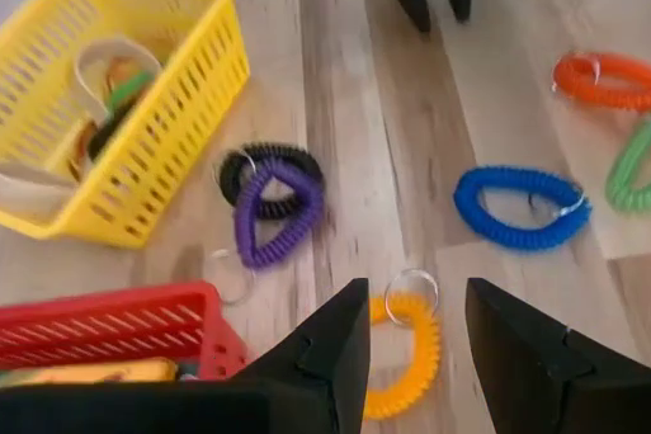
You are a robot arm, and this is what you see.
If you stood behind the camera looking the way it points, which hand would be on the side of the red basket near (131, 324): left or right?
left

From the camera's own point of view, is the red basket near (131, 324) toward its left or right?
left

